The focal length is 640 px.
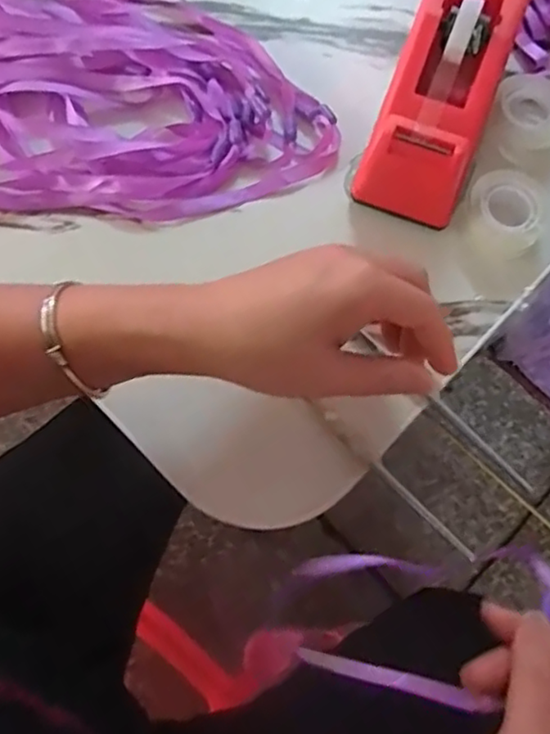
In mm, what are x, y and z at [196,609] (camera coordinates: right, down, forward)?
(-121, 370, 1010)

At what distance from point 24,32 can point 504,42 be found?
0.947 ft

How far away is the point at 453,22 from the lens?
0.34 m

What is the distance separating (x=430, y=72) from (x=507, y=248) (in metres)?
0.11

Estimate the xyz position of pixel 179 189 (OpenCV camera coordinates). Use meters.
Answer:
(-0.057, -0.107, 0.381)

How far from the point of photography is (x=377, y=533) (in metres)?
1.09

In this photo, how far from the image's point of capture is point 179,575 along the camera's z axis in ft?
3.35

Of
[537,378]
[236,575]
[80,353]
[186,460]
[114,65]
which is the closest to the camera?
[80,353]

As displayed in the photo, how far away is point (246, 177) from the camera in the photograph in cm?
38.7

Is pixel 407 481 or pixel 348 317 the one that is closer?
pixel 348 317

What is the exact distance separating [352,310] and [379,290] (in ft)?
0.05

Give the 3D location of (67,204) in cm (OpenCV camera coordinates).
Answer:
(-12.4, -9.7, 38.0)

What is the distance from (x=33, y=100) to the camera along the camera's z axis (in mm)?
389

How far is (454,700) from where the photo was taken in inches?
14.91

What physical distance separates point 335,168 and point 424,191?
0.232ft

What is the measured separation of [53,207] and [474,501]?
89.3 centimetres

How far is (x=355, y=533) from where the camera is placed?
1108 millimetres

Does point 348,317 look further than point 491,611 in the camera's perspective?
No

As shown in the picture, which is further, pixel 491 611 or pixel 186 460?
pixel 186 460

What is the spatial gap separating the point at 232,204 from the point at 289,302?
142 mm

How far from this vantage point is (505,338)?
771 mm

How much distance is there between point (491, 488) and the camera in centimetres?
108.0

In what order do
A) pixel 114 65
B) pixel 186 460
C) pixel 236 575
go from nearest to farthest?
pixel 186 460
pixel 114 65
pixel 236 575
